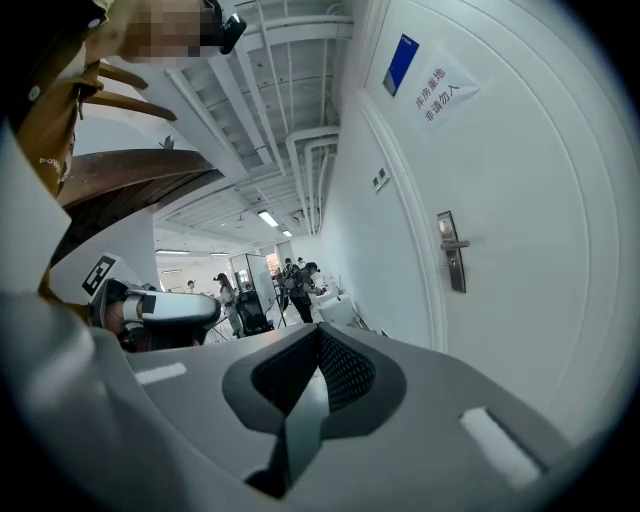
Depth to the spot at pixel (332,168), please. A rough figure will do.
roughly 1.87 m
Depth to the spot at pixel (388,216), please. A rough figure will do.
roughly 0.92 m
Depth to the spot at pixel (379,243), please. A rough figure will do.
roughly 1.16 m
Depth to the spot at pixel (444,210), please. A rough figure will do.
roughly 0.48 m
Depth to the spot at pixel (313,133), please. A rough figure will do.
roughly 1.17 m
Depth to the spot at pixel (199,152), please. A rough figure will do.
roughly 1.01 m
